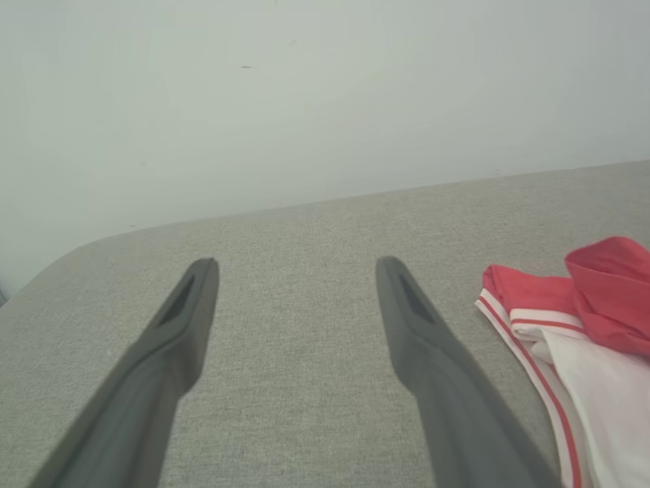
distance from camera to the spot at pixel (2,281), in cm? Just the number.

80.8

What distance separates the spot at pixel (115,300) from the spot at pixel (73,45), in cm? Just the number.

44.9

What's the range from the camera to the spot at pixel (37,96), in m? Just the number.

0.614

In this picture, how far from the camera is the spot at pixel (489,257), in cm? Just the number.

33.1

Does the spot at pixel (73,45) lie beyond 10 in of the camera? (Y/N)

Y

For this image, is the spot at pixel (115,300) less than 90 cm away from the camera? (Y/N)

Y

